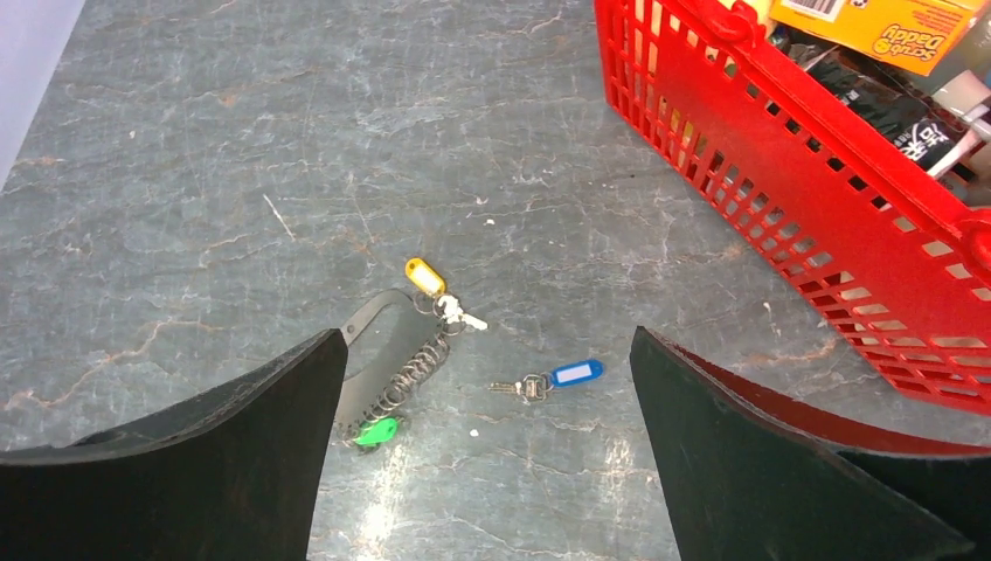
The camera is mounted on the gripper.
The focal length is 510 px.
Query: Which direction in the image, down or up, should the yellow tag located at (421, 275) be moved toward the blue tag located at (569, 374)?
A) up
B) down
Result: B
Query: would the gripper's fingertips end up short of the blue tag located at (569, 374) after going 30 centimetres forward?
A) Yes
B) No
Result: B
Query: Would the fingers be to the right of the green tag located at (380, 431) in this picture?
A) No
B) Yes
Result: B
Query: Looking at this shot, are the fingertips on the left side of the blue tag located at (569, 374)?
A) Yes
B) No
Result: A
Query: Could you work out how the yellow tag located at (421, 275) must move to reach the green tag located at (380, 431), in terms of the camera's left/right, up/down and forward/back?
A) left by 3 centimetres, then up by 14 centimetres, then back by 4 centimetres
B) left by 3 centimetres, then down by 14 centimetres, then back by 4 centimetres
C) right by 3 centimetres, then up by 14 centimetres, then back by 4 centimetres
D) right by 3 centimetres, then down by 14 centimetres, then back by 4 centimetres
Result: B
